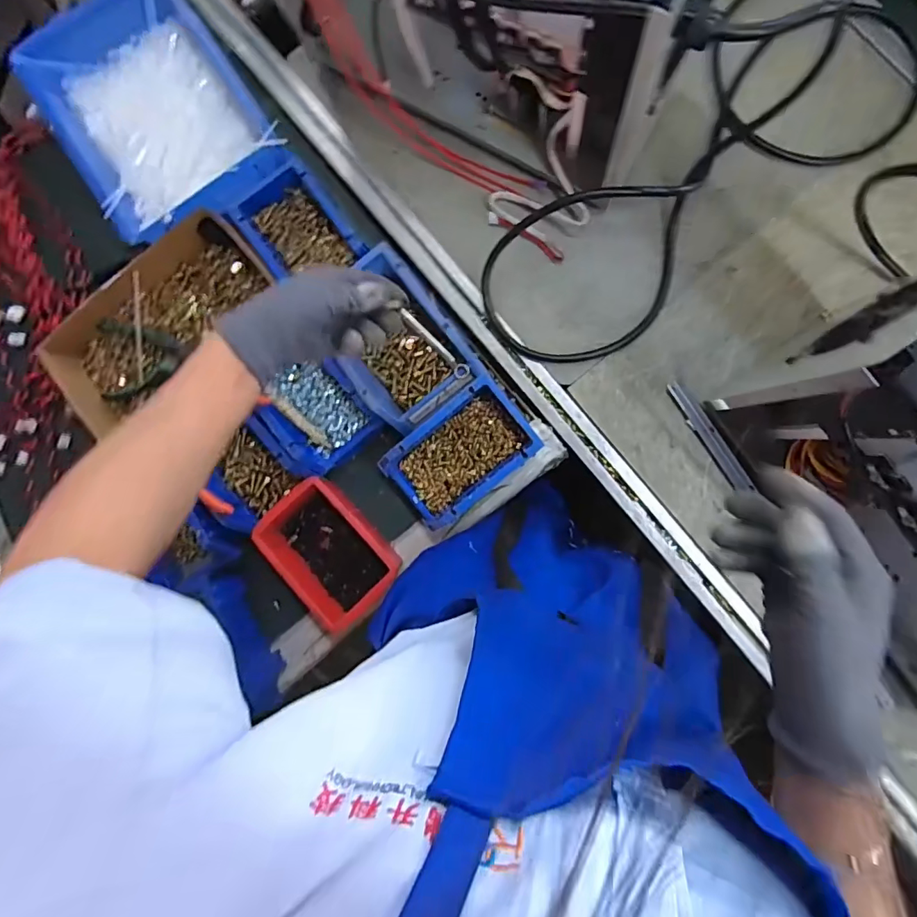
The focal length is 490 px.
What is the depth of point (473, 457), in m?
0.52
